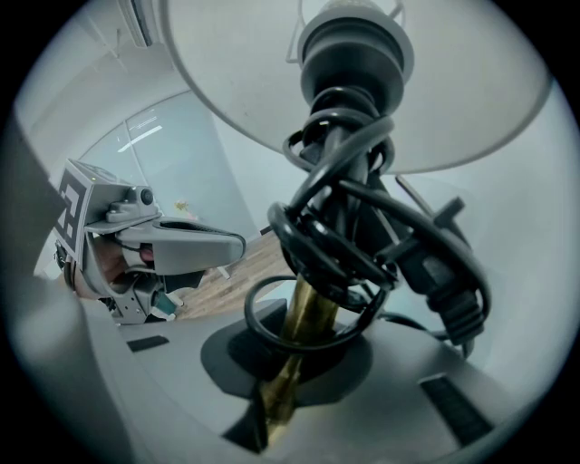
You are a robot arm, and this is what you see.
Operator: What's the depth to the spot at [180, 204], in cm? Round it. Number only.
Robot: 138
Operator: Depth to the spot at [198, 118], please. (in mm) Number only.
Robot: 1173
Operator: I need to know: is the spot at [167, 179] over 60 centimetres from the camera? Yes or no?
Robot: yes
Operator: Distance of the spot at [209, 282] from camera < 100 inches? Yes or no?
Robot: yes
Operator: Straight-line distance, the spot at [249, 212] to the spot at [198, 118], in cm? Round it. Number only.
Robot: 140
